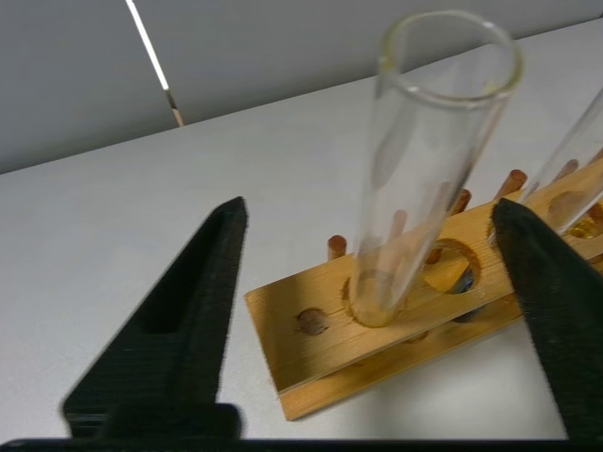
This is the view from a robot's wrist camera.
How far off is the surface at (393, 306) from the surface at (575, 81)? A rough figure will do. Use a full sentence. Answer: The straight-line distance between the surface at (575, 81) and the surface at (393, 306) is 316 millimetres.
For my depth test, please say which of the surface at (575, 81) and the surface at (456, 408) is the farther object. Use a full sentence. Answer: Of the pair the surface at (575, 81) and the surface at (456, 408), the one farther out is the surface at (575, 81).
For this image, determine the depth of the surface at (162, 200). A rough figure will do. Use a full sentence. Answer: The camera sees the surface at (162, 200) at a depth of 279 millimetres.
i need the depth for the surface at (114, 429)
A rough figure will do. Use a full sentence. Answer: From the lens, the surface at (114, 429) is about 64 millimetres away.
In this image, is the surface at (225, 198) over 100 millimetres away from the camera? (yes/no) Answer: yes
